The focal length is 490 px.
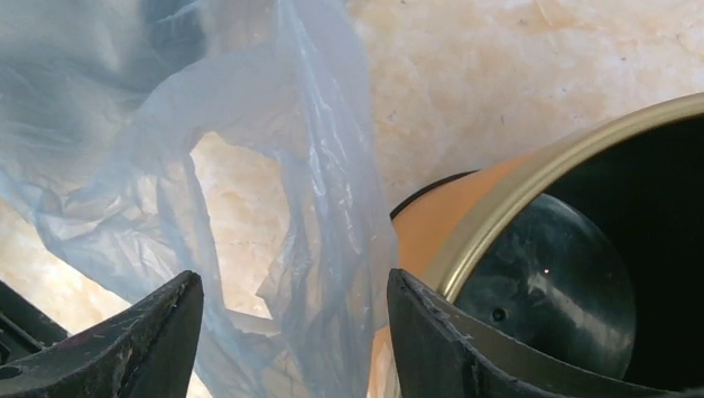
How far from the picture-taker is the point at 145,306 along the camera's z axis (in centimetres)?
10.4

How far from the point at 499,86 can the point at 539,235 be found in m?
0.13

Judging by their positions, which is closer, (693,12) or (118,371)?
(118,371)

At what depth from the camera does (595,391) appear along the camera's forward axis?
0.214ft

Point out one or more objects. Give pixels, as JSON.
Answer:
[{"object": "bin", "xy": [461, 214]}]

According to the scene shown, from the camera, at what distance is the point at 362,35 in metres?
0.42

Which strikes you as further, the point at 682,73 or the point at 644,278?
the point at 682,73

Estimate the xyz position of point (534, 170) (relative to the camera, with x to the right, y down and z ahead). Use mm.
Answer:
(53, -8, 148)

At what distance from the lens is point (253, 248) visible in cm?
40.3

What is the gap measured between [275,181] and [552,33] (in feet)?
0.86

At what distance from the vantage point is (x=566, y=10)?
0.42 m

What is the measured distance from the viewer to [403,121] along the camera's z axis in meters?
0.41

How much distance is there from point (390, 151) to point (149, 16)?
8.80 inches

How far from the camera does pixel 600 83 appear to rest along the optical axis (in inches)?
16.54

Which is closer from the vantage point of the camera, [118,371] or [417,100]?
[118,371]

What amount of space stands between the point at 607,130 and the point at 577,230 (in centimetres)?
27.1

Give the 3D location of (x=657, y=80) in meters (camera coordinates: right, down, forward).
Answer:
(0.250, -0.097, 0.422)

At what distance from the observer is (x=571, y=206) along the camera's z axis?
1.295 ft
